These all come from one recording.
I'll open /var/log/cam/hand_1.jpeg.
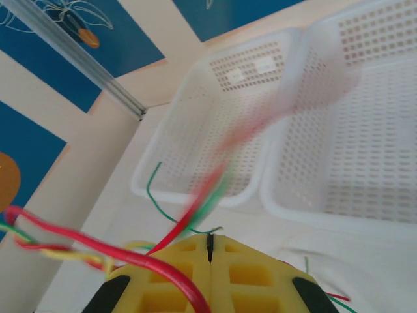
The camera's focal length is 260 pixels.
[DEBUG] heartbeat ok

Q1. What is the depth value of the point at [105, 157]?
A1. 82.7 cm

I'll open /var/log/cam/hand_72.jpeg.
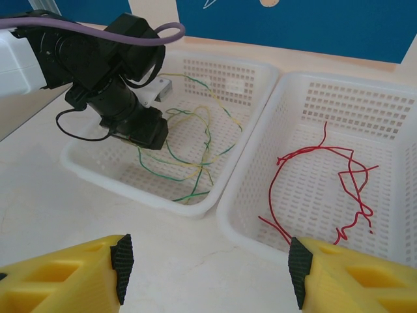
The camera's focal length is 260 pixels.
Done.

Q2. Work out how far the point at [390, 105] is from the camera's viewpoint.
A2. 42.5 cm

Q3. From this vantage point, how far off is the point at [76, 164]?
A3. 37.8 cm

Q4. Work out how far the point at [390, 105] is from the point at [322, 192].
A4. 18.8 cm

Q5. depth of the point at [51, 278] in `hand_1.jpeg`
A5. 69.5 cm

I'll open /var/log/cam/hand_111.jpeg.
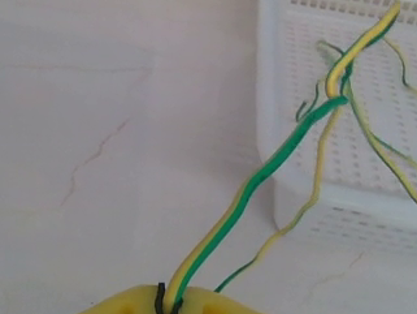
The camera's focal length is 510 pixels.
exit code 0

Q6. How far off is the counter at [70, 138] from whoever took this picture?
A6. 39.7 cm

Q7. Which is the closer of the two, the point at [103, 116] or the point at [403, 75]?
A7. the point at [103, 116]

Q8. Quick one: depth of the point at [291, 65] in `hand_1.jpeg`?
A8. 39.3 cm

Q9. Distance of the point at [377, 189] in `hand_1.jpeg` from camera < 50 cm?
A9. yes

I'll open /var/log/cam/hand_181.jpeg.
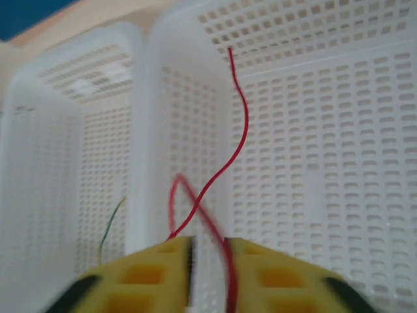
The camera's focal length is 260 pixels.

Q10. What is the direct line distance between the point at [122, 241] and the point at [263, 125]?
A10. 24.7 cm

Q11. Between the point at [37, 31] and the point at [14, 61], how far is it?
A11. 11.0 cm

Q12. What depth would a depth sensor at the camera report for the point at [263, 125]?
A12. 27.7 cm

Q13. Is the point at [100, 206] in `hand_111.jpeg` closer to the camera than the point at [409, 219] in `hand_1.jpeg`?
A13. no

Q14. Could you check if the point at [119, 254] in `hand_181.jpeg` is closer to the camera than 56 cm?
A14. yes

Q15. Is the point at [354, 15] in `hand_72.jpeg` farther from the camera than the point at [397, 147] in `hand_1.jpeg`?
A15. yes

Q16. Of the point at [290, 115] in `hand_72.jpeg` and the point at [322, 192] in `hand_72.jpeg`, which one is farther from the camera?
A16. the point at [290, 115] in `hand_72.jpeg`

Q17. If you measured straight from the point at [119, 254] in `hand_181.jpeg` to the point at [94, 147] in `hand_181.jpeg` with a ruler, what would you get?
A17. 17.0 cm

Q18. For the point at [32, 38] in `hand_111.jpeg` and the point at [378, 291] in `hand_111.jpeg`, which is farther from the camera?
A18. the point at [32, 38] in `hand_111.jpeg`

